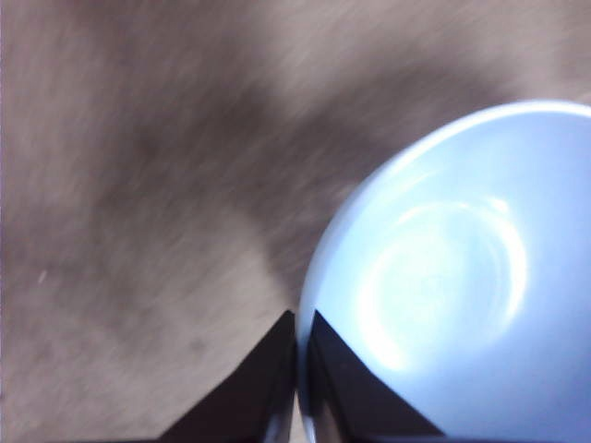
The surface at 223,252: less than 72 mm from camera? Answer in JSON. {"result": false}
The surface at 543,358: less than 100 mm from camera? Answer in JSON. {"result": false}
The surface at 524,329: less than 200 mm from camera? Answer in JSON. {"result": true}
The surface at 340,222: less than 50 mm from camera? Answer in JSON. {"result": false}
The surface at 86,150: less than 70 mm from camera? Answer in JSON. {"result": false}
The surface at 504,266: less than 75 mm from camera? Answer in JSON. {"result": false}
